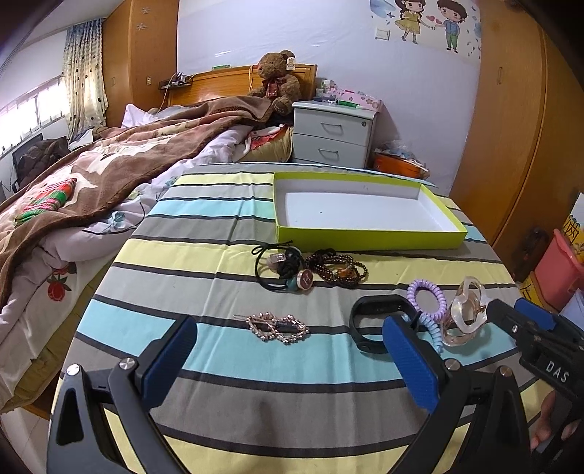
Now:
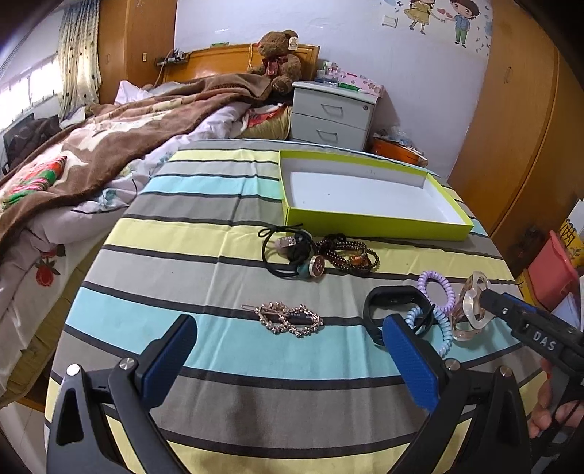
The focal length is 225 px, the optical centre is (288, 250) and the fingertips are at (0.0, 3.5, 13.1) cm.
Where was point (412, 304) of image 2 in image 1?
[400, 312]
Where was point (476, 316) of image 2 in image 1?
[467, 322]
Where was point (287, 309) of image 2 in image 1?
[275, 318]
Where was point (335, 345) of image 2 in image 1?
[320, 352]
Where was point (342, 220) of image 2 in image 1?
[333, 236]
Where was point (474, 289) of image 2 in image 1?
[464, 294]
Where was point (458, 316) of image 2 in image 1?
[448, 322]
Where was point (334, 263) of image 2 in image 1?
[322, 276]
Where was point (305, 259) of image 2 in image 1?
[294, 273]
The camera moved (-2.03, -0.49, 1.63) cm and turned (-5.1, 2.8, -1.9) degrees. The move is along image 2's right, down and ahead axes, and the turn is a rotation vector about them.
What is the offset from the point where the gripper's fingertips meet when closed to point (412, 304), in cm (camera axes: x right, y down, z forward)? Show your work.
Match in image 1: (400, 312)
Lens distortion: too large to triangulate
Depth by eye ≈ 18.6 cm
Right of the camera ≈ 11.8 cm
Down from the camera ≈ 5.1 cm
Offset = (right, down, depth) − fingertips = (11.8, 5.1, 18.6) − (0.0, 3.5, 13.1) = (11.8, 1.6, 5.5) cm
Between the fingers? no
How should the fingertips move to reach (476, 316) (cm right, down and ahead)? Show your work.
Match in image 1: (467, 322)
Lens distortion: too large to triangulate
Depth by eye ≈ 14.7 cm
Right of the camera ≈ 17.4 cm
Down from the camera ≈ 6.1 cm
Offset = (right, down, depth) − fingertips = (17.4, 6.1, 14.7) − (0.0, 3.5, 13.1) = (17.4, 2.6, 1.6) cm
Between the fingers? no
